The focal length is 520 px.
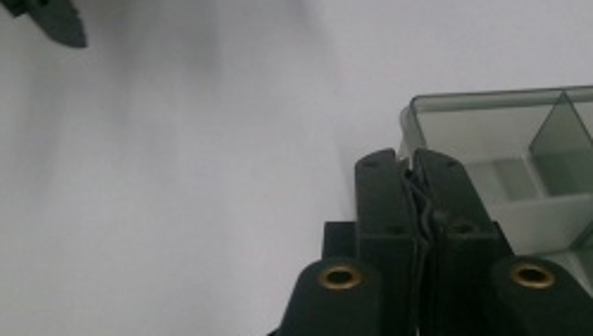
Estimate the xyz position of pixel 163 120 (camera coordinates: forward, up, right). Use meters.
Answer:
(0.232, 0.021, -0.057)

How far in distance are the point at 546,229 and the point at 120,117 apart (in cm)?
18.0

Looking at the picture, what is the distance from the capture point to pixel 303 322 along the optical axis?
2.50 inches

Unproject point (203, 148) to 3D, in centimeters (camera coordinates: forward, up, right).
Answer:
(22.4, 0.8, -3.8)

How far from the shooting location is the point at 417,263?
0.078 metres

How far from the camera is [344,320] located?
0.206 feet

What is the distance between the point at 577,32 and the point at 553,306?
266 millimetres

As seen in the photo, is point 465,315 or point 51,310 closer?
point 465,315

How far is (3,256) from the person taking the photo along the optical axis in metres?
0.195

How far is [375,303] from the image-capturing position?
2.56 inches

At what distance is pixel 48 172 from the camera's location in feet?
0.708

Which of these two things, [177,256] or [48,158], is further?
[48,158]

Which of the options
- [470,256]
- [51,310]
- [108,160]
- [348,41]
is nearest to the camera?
[470,256]

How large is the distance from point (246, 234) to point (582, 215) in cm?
12.2

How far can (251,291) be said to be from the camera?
0.614 feet

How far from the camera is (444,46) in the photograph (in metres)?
0.265

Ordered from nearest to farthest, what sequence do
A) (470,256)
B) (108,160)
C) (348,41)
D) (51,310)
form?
(470,256), (51,310), (108,160), (348,41)

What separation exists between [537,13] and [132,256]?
0.248 meters

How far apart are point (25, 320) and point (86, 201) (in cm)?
4.7

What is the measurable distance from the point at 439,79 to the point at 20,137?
0.615ft

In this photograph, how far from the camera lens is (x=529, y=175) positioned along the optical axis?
0.214 metres

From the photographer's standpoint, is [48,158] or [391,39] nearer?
[48,158]

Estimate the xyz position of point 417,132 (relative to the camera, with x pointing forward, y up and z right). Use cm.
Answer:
(17.6, 1.2, 4.2)
